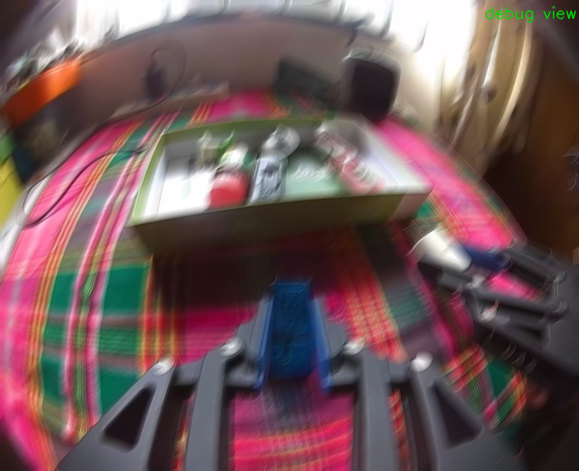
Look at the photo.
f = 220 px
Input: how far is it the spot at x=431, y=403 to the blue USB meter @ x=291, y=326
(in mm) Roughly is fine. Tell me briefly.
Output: Estimated: 78 millimetres.
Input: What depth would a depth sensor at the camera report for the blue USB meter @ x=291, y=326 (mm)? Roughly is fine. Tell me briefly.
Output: Somewhere near 110 millimetres.
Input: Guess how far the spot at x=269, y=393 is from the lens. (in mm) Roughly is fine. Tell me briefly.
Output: Maybe 99 millimetres.
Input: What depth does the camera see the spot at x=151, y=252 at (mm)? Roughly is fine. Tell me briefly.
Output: Roughly 135 millimetres from the viewpoint.
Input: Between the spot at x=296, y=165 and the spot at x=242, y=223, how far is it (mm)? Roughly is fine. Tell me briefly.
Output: That's roughly 113 millimetres.
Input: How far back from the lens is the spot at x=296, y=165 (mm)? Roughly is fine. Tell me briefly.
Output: That's 220 millimetres.
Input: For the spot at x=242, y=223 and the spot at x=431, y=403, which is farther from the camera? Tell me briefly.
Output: It would be the spot at x=242, y=223.
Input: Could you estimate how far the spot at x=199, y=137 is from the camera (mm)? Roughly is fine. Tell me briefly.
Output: It's 214 millimetres away.
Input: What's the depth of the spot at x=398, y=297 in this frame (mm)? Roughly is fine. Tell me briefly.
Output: I'd estimate 142 millimetres.
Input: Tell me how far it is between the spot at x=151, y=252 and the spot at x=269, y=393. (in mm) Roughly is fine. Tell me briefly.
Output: Straight line: 118 millimetres.
